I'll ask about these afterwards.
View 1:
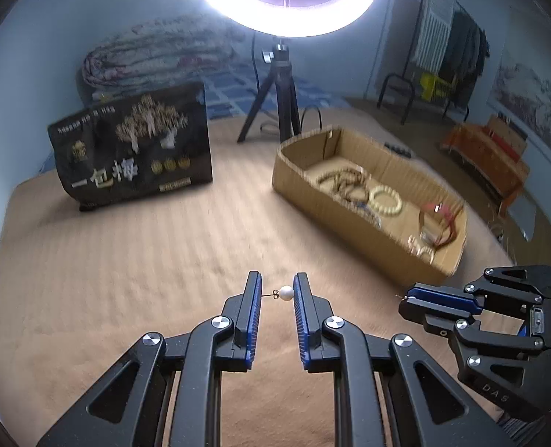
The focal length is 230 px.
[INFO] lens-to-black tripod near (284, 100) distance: 12 inches
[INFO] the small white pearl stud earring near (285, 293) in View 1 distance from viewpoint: 5 inches
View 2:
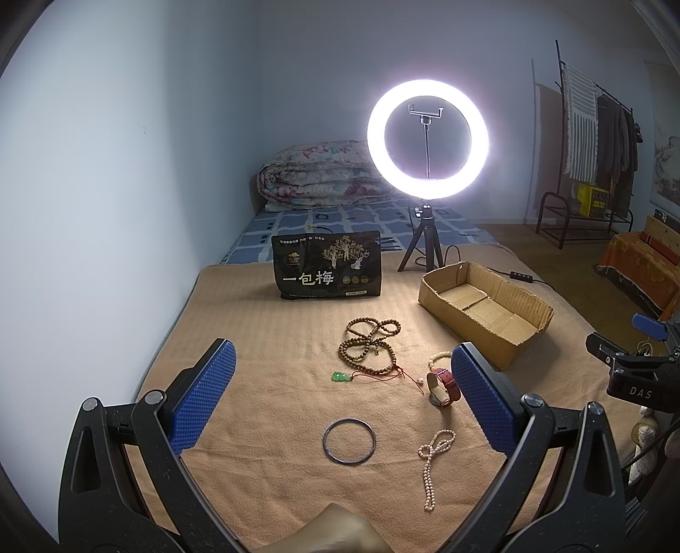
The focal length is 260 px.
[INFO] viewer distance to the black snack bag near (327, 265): 22 inches
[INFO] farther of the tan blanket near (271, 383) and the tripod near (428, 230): the tripod
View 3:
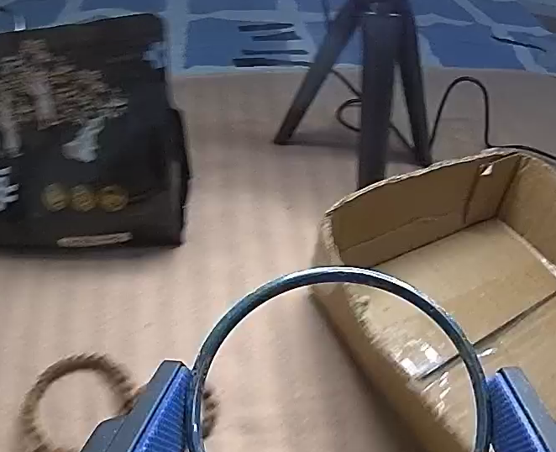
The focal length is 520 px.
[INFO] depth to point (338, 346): 11 inches
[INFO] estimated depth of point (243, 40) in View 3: 22 inches
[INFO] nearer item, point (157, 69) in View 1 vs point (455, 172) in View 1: point (157, 69) in View 1
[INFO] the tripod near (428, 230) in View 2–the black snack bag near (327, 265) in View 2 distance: 9 inches
